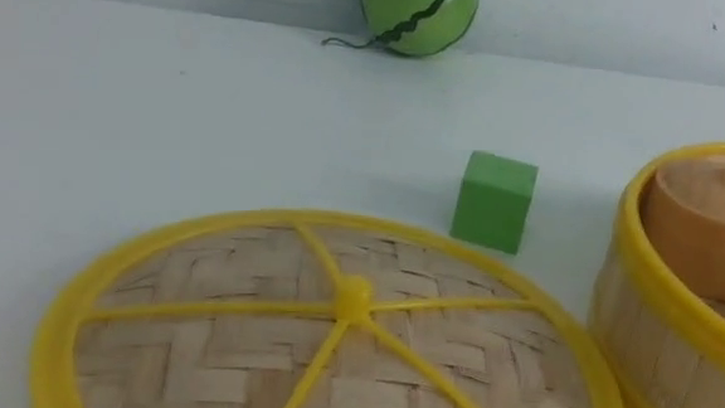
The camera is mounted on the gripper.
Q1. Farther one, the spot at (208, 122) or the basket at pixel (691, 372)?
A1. The spot at (208, 122), I'd say.

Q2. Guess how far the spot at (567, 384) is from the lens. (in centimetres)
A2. Looks like 43.4 centimetres.

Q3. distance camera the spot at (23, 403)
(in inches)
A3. I'd estimate 16.2 inches.

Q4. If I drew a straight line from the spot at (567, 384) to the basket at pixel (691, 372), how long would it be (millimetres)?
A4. 47 millimetres or so.

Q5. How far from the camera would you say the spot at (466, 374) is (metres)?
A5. I'd say 0.413 metres.

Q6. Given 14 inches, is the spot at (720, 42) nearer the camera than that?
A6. no

